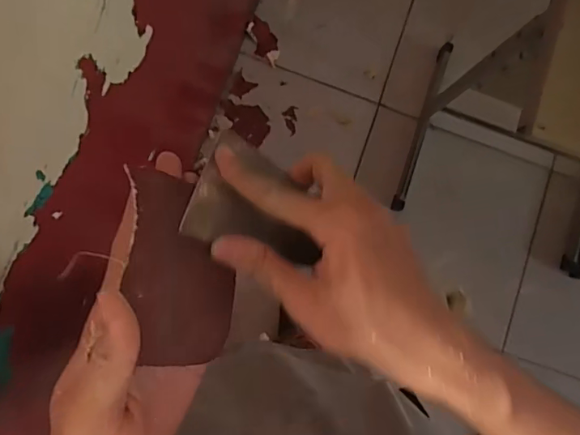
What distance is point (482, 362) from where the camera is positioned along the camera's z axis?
26.9 centimetres

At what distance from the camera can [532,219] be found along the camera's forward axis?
5.190 feet

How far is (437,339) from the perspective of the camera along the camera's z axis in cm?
26.2

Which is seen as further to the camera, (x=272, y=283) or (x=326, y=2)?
(x=326, y=2)

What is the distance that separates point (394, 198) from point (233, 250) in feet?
4.418

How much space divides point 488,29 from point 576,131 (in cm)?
88.3

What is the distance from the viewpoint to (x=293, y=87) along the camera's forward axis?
1.566m

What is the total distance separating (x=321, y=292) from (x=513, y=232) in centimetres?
150.1

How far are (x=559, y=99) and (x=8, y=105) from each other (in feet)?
2.762

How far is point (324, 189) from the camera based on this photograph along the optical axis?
0.287 meters

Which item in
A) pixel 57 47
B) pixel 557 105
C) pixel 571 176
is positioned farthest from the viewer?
pixel 571 176

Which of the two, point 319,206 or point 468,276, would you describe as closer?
point 319,206

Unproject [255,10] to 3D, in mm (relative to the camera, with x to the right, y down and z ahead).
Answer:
(-112, -671, 1601)

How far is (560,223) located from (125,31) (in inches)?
57.70

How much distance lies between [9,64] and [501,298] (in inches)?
60.78

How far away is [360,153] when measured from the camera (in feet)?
5.181

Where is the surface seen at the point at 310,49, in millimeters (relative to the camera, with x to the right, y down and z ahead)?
(66, -542, 1596)

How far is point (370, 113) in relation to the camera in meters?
1.585

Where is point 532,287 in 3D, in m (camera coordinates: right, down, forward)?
(0.769, 0.221, 1.576)

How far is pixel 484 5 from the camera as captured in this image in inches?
64.87

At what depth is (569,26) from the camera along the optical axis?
89.3cm

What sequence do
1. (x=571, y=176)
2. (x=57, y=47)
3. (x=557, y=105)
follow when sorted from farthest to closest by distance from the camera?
(x=571, y=176) > (x=557, y=105) > (x=57, y=47)

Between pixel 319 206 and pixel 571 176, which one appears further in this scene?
pixel 571 176
